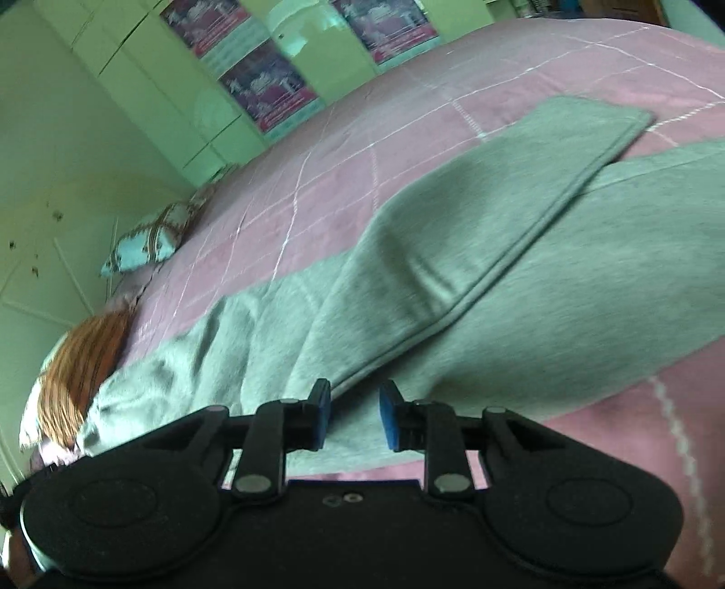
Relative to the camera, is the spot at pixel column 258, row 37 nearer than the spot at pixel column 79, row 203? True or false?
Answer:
false
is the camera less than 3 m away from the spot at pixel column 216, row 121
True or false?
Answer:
true
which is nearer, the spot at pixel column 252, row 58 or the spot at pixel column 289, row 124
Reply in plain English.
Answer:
The spot at pixel column 252, row 58, by the look of it.
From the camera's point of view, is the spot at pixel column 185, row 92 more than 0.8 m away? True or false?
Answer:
true
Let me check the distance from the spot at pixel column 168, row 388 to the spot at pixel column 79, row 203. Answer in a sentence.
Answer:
My estimate is 1.4 m.
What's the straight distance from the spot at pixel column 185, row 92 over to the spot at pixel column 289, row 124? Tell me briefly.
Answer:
roughly 0.7 m
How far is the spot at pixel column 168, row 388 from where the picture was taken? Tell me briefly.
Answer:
Roughly 0.4 m from the viewpoint.
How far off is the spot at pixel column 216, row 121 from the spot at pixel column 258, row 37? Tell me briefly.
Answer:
Around 0.6 m, point to point.
